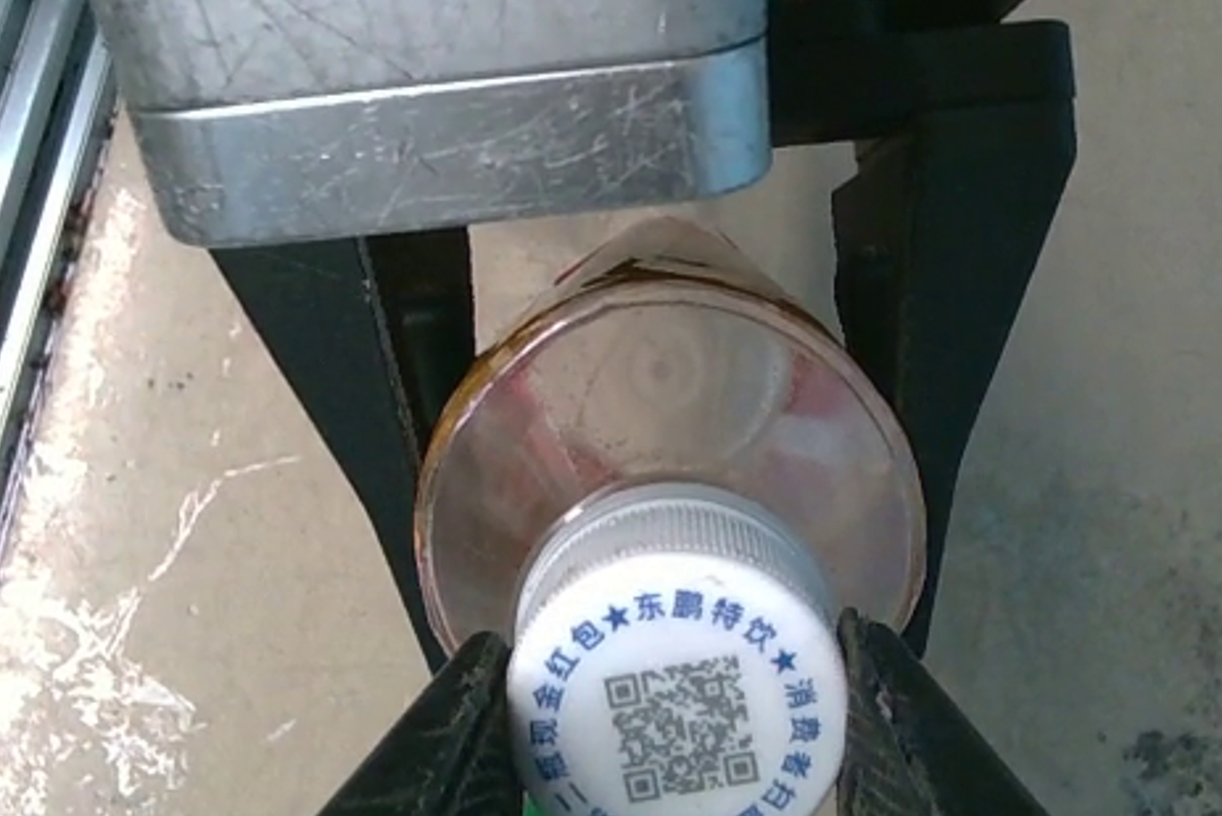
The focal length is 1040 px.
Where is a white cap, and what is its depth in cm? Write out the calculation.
Position in the image: (679, 674)
Endpoints: (510, 680), (845, 680)
Size in the image = 845 - 510 = 335 px
Real size ≈ 2.7 cm
Depth = focal length · real size / size in the image = 1040 · 2.7 / 335 = 8.4 cm
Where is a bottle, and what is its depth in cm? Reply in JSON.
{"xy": [669, 484], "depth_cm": 9.6}
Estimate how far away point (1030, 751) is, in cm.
35.5
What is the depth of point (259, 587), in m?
0.318
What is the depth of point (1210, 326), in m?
0.428
